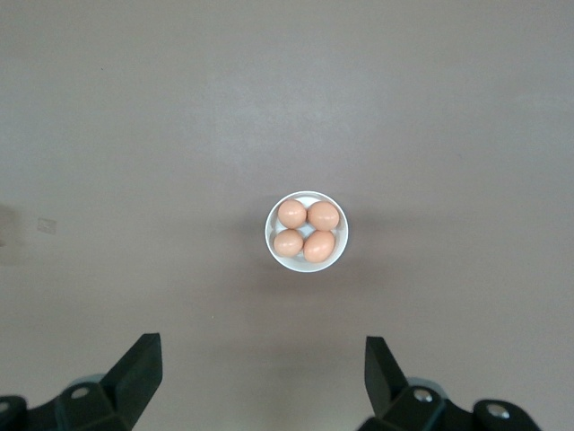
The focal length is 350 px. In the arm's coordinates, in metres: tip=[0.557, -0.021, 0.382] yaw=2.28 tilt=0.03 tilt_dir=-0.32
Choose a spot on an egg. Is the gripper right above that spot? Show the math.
Egg: pixel (291, 215)
Where the gripper would land: (285, 227)
Offset right in the image: about 0.009 m
Offset up in the image: about 0.018 m
Image right, in the arm's axes = (cos(yaw), sin(yaw)) = (cos(2.28), sin(2.28)) = (-0.651, 0.759)
Image up, in the arm's axes = (-sin(yaw), cos(yaw)) = (-0.759, -0.651)
Move = offset right * image right + offset up * image up = 0.009 * (-0.651, 0.759) + 0.018 * (-0.759, -0.651) = (-0.020, -0.005) m
Goal = tip + move = (0.557, -0.021) + (-0.020, -0.005) = (0.537, -0.026) m
Distance to move = sqrt((-0.020)^2 + (-0.005)^2) = 0.021 m
Lined up (within 0.02 m)? 0.021 >= 0.02, so no
